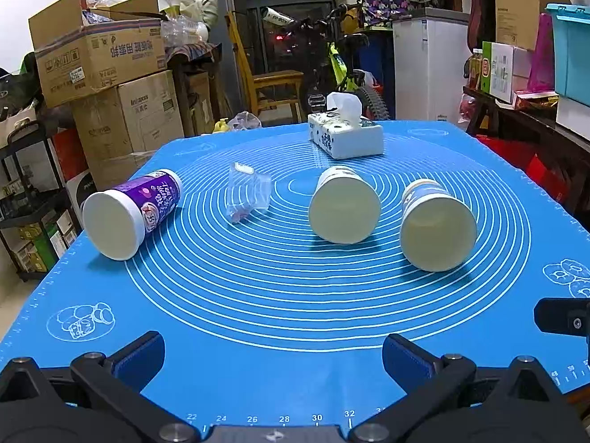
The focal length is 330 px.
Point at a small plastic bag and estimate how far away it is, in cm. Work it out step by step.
Location: (246, 192)
Endpoints: (244, 219), (253, 167)
Size in pixels = sqrt((253 - 244)**2 + (219 - 167)**2) = 53 px
Real size ~ 6.2 cm
Depth = focal length * real size / size in pixels = 330 * 6.2 / 53 = 38.6 cm
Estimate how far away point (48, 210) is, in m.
0.996
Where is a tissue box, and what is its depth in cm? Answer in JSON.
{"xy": [344, 136], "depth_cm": 49.6}
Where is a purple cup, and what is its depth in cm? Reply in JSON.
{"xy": [130, 212], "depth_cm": 31.8}
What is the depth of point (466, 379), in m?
0.078
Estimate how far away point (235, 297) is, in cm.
28.5
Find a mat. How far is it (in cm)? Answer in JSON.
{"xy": [275, 312], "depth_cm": 26.5}
